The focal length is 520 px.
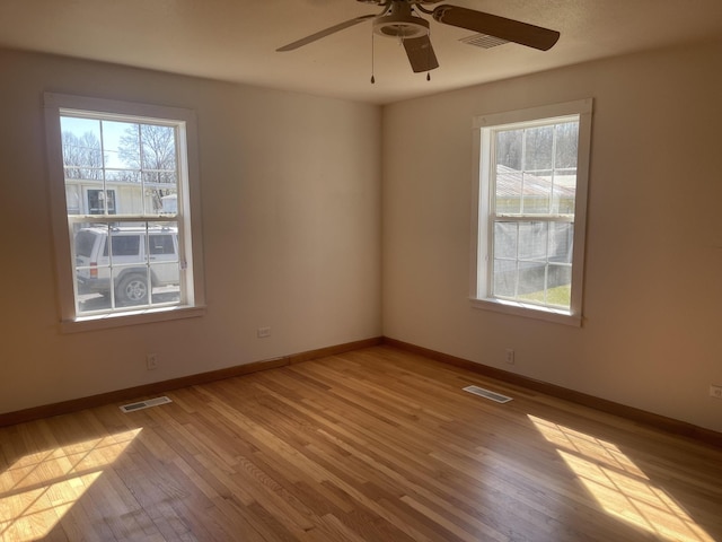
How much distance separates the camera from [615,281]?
3572 millimetres

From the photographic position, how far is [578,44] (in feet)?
10.3

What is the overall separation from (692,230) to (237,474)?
10.1 ft

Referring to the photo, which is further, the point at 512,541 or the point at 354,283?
the point at 354,283

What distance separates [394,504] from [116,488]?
1447mm

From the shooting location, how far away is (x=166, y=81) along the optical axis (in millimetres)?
3926

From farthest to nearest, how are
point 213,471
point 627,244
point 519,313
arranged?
point 519,313 > point 627,244 > point 213,471

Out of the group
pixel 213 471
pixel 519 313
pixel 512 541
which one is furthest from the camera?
pixel 519 313

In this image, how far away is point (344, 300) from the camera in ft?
17.0

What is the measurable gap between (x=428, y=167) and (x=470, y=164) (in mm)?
500

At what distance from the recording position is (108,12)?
263 cm

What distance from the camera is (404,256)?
5.17 m

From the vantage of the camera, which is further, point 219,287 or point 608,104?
point 219,287

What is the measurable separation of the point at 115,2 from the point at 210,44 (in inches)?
28.3

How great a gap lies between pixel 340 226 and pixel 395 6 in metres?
3.15

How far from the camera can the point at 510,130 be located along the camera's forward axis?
4250mm

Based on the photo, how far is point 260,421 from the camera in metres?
3.54

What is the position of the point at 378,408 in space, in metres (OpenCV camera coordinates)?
(0.13, 1.00, 3.78)

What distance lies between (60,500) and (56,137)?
2305 millimetres

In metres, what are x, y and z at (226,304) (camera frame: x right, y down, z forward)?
(-1.14, 0.28, 4.38)

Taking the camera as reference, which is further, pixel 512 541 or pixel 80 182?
pixel 80 182

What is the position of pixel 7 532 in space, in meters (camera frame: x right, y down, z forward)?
(-1.60, 1.18, 2.33)

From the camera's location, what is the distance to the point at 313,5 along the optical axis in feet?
8.24
